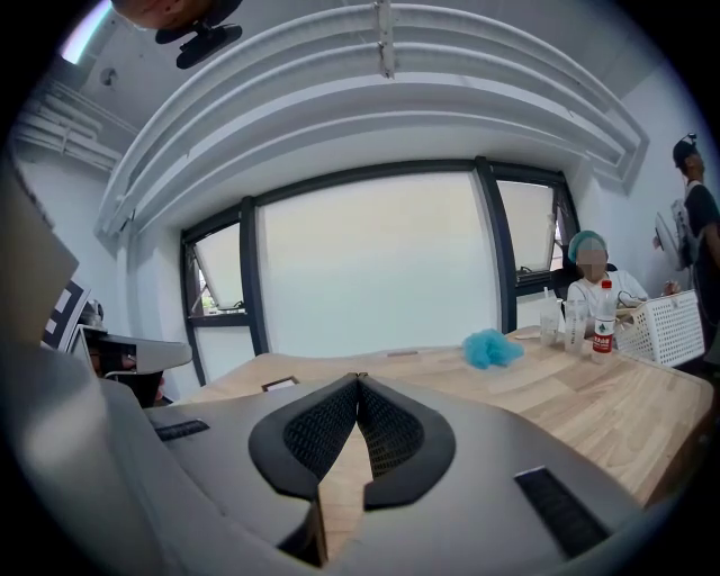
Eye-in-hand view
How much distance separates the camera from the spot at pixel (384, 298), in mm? 1006 millimetres
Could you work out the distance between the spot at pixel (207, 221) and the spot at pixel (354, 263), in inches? 52.4 inches
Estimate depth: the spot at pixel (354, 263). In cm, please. 102.2 centimetres
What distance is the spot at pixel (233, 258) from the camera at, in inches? 46.4 inches
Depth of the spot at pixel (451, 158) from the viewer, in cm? 87.0 centimetres
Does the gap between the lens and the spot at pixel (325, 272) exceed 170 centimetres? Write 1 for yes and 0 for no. 0
